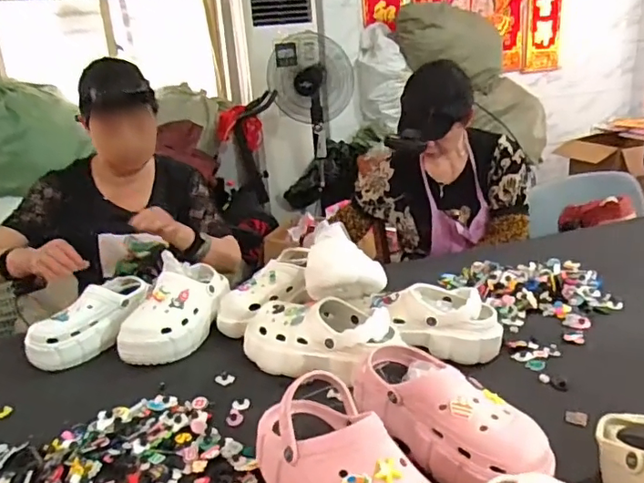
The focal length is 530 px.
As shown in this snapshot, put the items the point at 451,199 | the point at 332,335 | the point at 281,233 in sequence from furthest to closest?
the point at 281,233
the point at 451,199
the point at 332,335

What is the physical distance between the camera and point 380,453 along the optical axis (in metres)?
0.499

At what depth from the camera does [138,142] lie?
1219mm

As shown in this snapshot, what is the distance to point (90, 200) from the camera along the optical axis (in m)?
1.262

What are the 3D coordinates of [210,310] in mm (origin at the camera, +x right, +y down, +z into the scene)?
(-204, 126, 969)

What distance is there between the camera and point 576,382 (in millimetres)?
774

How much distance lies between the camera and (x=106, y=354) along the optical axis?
3.028ft

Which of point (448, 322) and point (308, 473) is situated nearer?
point (308, 473)

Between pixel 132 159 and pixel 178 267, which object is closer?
pixel 178 267

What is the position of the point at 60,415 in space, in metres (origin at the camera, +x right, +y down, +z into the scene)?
(-0.410, 0.272, 0.818)

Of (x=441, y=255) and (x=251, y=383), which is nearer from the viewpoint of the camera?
(x=251, y=383)

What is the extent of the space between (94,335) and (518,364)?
70.0 centimetres

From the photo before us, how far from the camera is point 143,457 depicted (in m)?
0.662

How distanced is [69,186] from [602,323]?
3.716ft

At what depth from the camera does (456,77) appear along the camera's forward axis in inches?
51.39

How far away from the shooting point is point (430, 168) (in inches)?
56.96

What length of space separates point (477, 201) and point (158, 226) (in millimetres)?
851

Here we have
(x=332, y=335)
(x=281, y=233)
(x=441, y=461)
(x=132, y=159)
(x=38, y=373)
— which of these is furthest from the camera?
(x=281, y=233)

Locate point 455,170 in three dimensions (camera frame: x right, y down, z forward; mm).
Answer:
(356, -188, 1436)

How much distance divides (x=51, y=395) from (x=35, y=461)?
207 millimetres

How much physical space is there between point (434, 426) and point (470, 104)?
96.7 cm

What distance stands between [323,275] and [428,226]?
763 millimetres

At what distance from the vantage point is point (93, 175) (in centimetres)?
124.2
